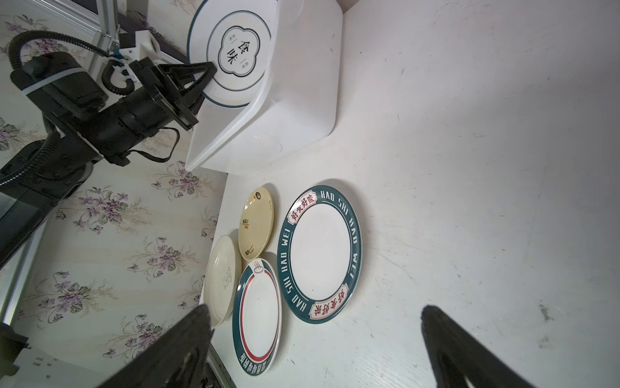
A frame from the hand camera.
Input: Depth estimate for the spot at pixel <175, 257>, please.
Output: 0.704m
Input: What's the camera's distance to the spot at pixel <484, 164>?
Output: 0.199m
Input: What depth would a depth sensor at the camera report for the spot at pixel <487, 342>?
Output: 0.172m
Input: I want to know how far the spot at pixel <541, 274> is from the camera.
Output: 0.158m
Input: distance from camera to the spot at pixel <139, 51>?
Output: 0.343m
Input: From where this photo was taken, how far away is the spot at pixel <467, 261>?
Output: 0.193m
